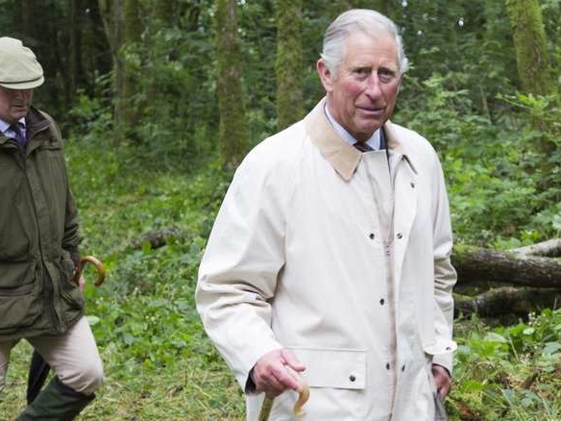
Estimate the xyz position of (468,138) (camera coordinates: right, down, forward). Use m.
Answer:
(2.48, -0.95, 11.91)

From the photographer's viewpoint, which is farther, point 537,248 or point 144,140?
point 144,140

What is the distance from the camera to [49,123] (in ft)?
16.4

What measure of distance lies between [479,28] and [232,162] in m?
9.35

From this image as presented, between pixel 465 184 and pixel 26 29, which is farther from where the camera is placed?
pixel 26 29

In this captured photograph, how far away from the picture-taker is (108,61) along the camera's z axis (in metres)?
37.4

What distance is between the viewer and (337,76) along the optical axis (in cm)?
304

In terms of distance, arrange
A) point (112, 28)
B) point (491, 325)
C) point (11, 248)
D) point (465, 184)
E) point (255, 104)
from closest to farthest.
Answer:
point (11, 248) → point (491, 325) → point (465, 184) → point (255, 104) → point (112, 28)

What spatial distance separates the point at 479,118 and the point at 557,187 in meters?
2.35

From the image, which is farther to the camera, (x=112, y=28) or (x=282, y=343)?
(x=112, y=28)

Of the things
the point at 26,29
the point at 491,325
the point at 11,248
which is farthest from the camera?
the point at 26,29

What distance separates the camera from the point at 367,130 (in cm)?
302

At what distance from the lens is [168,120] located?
18.7 metres

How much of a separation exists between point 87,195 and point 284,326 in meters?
13.9

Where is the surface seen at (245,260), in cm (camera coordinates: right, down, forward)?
(-12, 17, 295)

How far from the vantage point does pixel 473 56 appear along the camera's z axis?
16783 millimetres

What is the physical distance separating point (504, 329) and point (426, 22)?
1312cm

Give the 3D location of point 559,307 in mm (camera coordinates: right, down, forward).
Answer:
(2153, 745, 6964)

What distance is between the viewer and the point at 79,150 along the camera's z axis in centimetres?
2197

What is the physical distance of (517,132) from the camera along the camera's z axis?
41.8ft

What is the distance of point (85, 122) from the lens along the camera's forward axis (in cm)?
3136

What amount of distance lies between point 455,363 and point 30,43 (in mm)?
26519

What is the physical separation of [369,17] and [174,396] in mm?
3963
